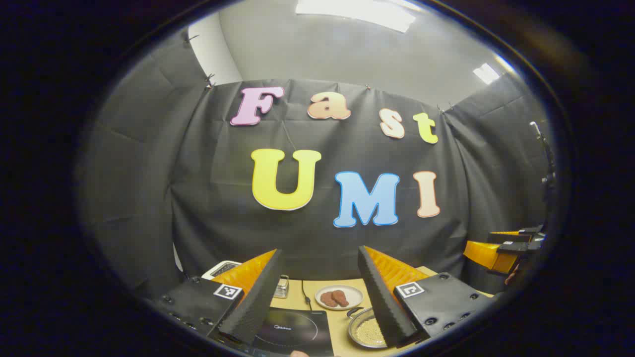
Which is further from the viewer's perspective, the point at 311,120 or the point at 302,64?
the point at 302,64

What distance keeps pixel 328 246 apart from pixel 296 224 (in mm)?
204

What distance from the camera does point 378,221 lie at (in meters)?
0.747

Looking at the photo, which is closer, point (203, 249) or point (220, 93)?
point (203, 249)

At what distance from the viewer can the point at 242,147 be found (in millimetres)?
794

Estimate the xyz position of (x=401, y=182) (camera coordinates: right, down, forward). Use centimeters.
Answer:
(48.7, 1.0, 81.8)

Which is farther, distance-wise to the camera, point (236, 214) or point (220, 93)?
point (220, 93)

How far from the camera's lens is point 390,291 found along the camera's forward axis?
0.064m

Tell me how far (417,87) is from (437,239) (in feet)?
7.185

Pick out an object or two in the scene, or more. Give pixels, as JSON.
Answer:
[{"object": "induction cooktop", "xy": [292, 331]}]

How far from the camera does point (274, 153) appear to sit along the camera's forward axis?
796 mm

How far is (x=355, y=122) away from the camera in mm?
920

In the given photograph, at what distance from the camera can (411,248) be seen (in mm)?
731

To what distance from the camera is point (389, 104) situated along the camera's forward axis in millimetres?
1020

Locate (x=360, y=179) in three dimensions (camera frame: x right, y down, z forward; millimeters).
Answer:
(228, -8, 796)

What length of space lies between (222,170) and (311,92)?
2.822 ft

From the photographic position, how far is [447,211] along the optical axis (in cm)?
79.1

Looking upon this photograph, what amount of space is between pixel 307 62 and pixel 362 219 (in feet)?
7.356
